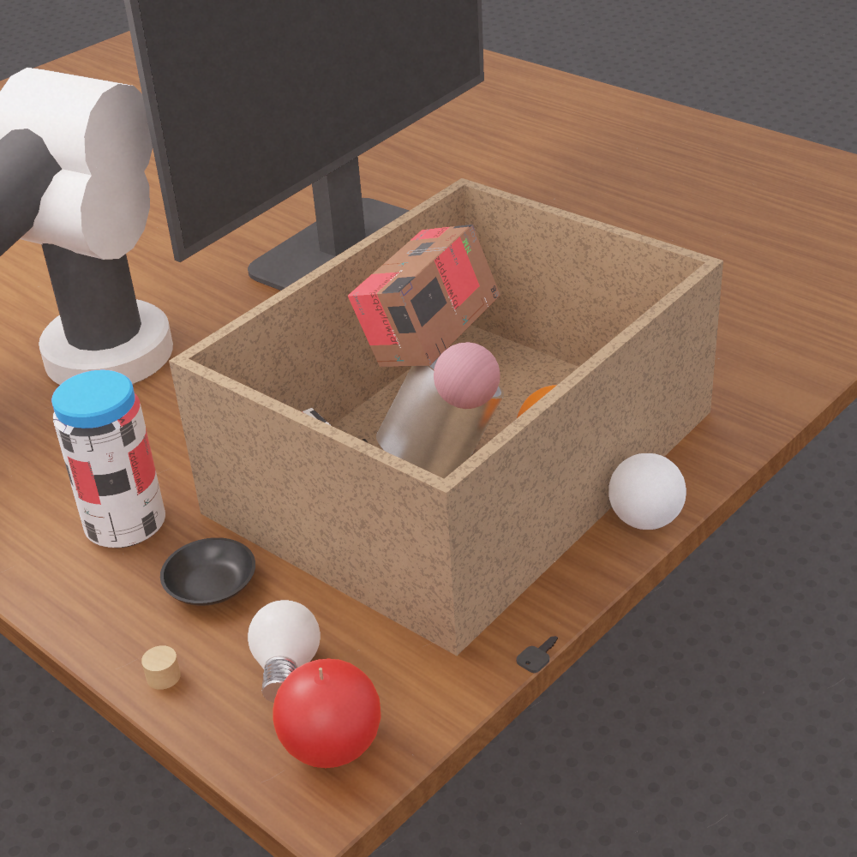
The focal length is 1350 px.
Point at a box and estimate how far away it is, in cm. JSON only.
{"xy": [424, 296], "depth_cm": 117.4}
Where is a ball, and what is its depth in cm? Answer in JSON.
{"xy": [466, 375], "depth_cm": 112.8}
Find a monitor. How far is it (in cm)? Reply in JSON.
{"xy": [290, 109], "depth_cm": 142.5}
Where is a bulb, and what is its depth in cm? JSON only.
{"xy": [282, 642], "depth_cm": 104.3}
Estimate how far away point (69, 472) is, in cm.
117.0
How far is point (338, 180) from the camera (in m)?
1.544
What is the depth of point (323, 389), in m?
1.303
